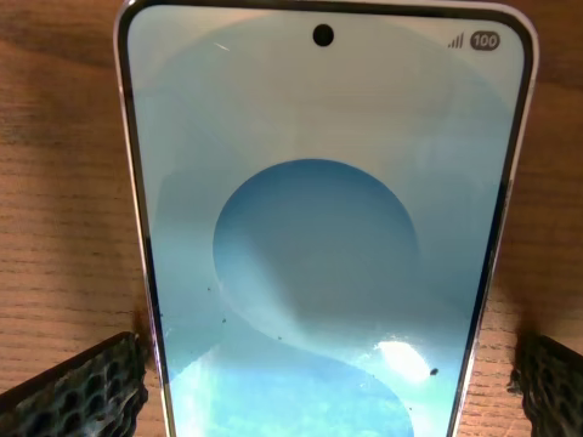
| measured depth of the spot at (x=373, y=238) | 7.7 centimeters |
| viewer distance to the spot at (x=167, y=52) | 6.9 centimeters |
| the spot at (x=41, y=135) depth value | 8.4 centimeters |
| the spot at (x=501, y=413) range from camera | 9.8 centimeters |
